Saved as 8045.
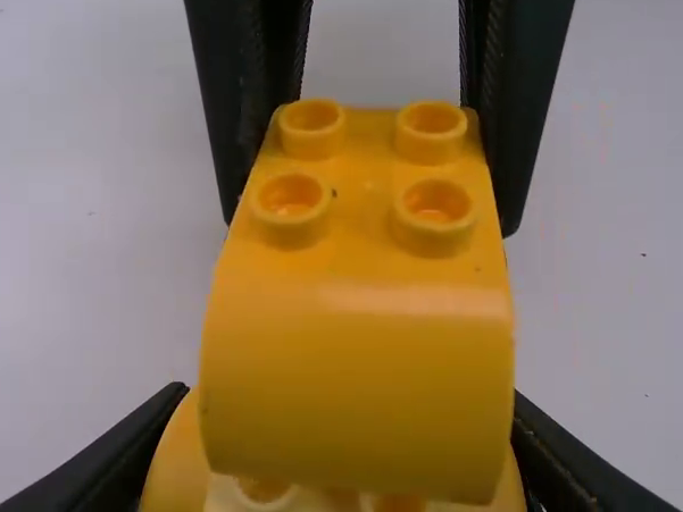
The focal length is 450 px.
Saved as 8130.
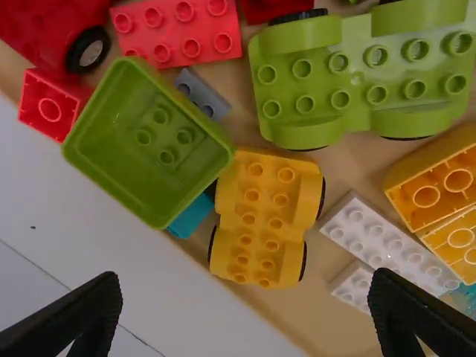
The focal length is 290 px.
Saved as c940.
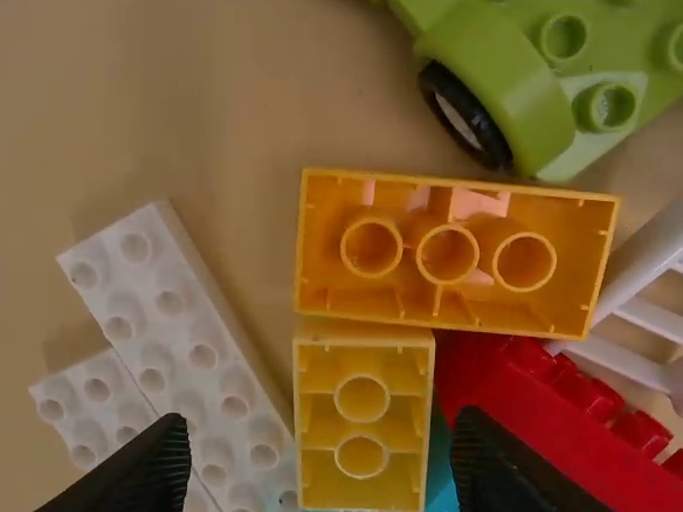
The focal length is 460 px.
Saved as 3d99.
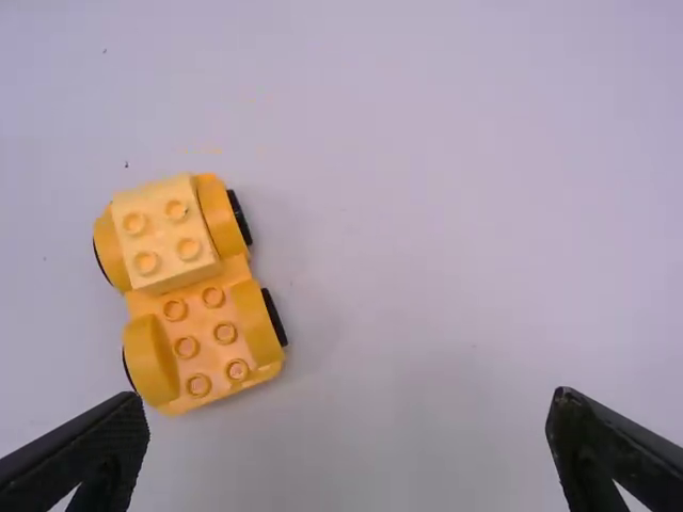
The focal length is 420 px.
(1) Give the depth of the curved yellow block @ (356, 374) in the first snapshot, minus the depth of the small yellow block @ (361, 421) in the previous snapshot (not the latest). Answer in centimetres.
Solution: -6.5
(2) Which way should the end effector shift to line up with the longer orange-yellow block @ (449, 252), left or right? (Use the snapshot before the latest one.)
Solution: right
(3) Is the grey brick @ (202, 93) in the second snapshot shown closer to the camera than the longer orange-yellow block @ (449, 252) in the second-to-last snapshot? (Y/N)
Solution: N.
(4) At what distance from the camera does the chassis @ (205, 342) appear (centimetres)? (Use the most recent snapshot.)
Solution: 16.8
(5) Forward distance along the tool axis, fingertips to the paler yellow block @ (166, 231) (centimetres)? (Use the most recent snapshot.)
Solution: 7.7
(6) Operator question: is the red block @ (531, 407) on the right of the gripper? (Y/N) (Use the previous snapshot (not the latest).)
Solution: Y.
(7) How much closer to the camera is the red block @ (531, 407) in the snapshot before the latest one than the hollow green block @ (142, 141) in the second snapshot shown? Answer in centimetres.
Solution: 5.3
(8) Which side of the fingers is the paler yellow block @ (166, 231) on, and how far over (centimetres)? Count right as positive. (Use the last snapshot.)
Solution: -6.8
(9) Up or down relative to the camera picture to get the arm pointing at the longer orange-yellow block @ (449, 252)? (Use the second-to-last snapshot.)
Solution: up
